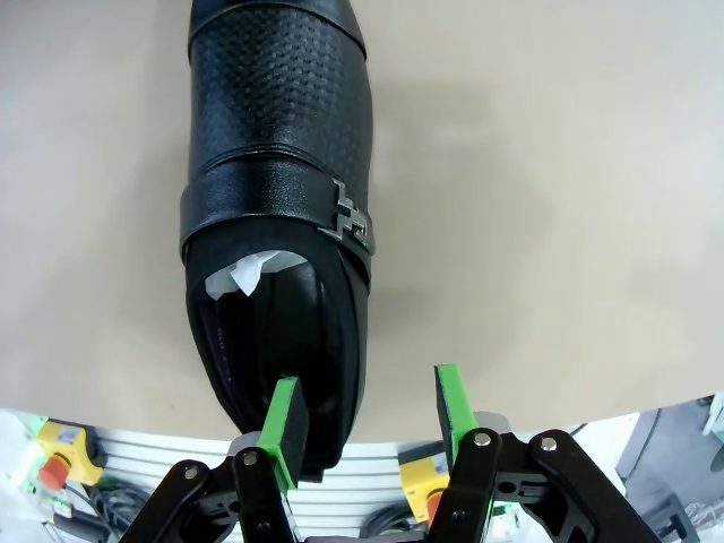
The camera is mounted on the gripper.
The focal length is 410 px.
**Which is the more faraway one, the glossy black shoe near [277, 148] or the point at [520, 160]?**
The point at [520, 160].

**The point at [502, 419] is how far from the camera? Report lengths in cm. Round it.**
12 centimeters.

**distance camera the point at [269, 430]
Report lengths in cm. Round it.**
12 centimeters.

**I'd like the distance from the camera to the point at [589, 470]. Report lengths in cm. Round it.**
9 centimeters.

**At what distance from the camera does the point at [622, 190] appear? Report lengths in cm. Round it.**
23 centimeters.

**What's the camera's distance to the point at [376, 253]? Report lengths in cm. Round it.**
23 centimeters.

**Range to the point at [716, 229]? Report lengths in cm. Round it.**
24 centimeters.

